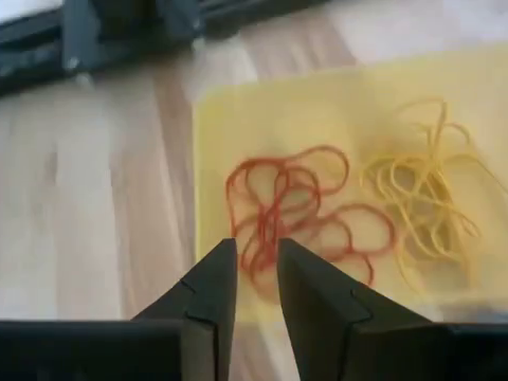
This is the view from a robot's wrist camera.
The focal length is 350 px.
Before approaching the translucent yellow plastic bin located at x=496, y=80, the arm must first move 18.5 cm to the right and 4.5 cm up.
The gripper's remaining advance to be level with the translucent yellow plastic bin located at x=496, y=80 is 16.3 cm.
